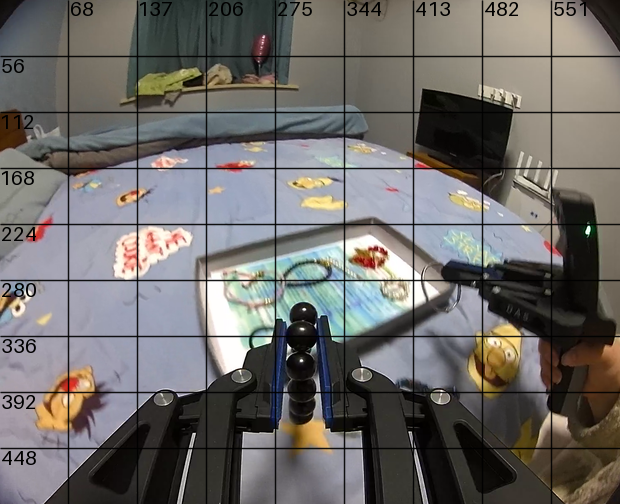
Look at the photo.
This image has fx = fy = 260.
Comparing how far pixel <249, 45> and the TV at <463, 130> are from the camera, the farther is pixel <249, 45>.
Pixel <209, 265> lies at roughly 0.332 metres from the camera.
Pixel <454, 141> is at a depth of 1.377 metres.
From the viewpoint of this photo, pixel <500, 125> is 1.032 metres away.
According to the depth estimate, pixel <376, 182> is 0.698 metres from the camera.
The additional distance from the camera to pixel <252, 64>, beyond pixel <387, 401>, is 2.190 metres.
